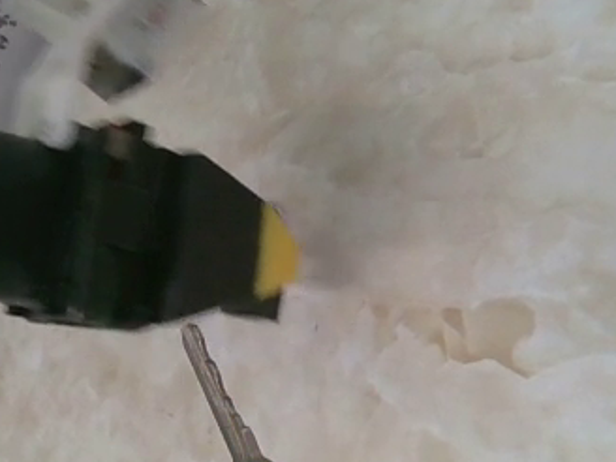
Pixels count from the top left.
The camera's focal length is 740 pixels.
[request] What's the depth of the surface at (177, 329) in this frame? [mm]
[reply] 411 mm.
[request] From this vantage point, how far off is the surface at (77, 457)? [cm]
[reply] 43.8 cm.
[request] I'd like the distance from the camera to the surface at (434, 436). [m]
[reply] 0.277 m.
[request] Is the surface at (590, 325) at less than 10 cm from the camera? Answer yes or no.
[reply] No.
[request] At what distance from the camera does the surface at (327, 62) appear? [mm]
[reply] 403 mm.
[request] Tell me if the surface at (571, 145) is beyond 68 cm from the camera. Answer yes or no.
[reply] No.
